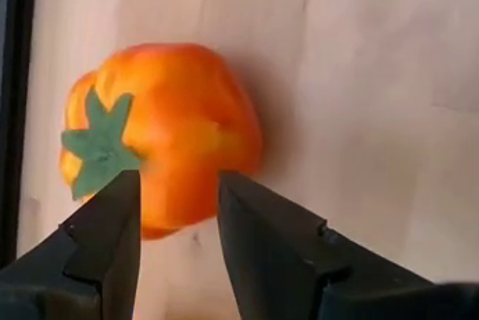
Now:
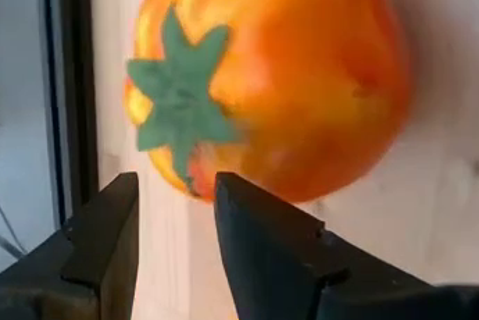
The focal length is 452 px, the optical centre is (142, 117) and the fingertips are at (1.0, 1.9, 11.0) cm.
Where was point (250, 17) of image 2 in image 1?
[144, 88]
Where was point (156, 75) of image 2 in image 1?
[83, 139]
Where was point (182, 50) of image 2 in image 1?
[100, 117]
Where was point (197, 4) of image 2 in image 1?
[109, 84]
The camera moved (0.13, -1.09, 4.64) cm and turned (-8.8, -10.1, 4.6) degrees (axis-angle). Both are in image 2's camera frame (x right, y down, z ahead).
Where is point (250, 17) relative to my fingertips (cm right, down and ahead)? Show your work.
In image 1: (144, 88)
Lens distortion: small
Corrected for the turn = (144, 88) rotated by (8.8, 10.1, -4.6) degrees = (220, 13)
Parallax in x = 220 - 250 = -30 px
Pixels from centre = 220 - 142 = 78 px
Depth = (focal length · move right - pixels from centre · move ahead) / parallax = (452 · 0.13 - 78 · 4.64) / (-30) = (58.76 - 361.92) / (-30) = -303.16 / (-30) = 10.1 cm
Right of the camera = (x - centre x) · depth / focal length = (250 - 142) · 10.1 / 452 = 2.4 cm
Down from the camera = (y - centre y) · depth / focal length = (17 - 117) · 10.1 / 452 = -2.2 cm
From the fingertips = (right, down, depth) - fingertips = (2.4, -2.2, 10.1) - (1.0, 1.9, 11.0) = (1.4, -4.1, -0.9) cm
Would closing now pinch that exact spot? no
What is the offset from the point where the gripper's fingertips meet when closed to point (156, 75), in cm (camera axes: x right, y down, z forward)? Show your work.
In image 1: (83, 139)
Lens distortion: small
Corrected for the turn = (83, 139) rotated by (8.8, 10.1, -4.6) degrees = (162, 71)
Parallax in x = 162 - 156 = 6 px, too small to triangulate
Depth ≈ 12.2 cm
Right of the camera = (x - centre x) · depth / focal length = (156 - 142) · 12.2 / 452 = 0.4 cm
Down from the camera = (y - centre y) · depth / focal length = (75 - 117) · 12.2 / 452 = -1.1 cm
From the fingertips = (right, down, depth) - fingertips = (0.4, -1.1, 12.2) - (1.0, 1.9, 11.0) = (-0.6, -3.0, 1.2) cm
Would closing now pinch that exact spot? no
